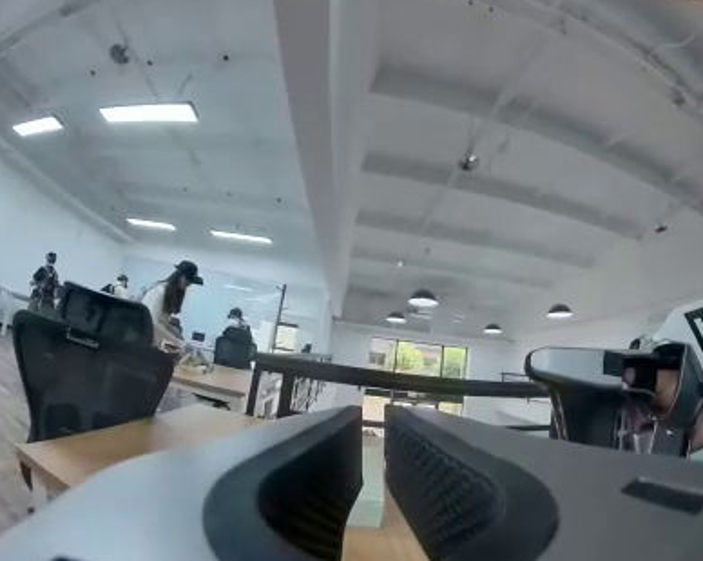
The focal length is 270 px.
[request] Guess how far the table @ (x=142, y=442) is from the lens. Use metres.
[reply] 0.585 m
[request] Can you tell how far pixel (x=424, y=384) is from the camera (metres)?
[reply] 1.222 m
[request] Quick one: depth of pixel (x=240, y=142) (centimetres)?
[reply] 384.6 cm
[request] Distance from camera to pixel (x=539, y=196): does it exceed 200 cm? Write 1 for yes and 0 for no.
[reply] 1
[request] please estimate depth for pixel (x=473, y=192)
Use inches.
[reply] 155.2 in
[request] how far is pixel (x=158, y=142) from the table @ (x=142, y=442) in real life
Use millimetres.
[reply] 5043 mm
